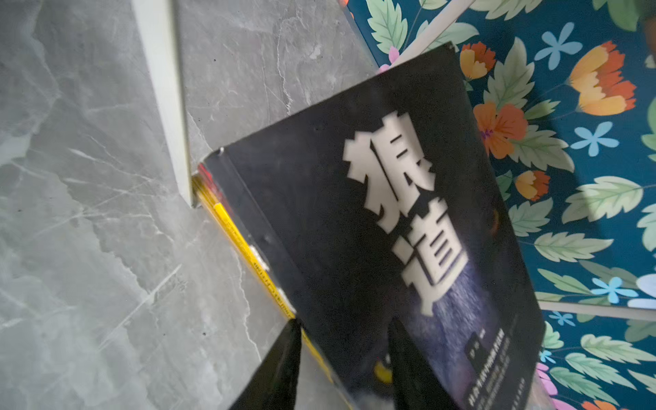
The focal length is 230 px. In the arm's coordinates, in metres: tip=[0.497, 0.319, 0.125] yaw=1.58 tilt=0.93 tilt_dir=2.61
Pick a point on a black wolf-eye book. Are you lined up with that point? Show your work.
Black wolf-eye book: pixel (358, 195)
Going straight down, the gripper lands at: (340, 329)
Offset right in the picture ≈ 0.000 m
Offset up in the picture ≈ 0.051 m
Picture right, in the arm's axes = (cos(yaw), sin(yaw)) = (cos(1.58), sin(1.58)) = (-0.009, 1.000)
Picture up, in the arm's axes = (-sin(yaw), cos(yaw)) = (-1.000, -0.009)
Move = offset right * picture right + offset up * picture up = 0.000 * (-0.009, 1.000) + 0.051 * (-1.000, -0.009) = (-0.051, 0.000) m
New position = tip + move = (0.497, 0.319) + (-0.051, 0.000) = (0.446, 0.319) m
Length of the move = sqrt((-0.051)^2 + 0.000^2) = 0.051 m
Lined up (within 0.02 m)? 0.051 >= 0.02, so no
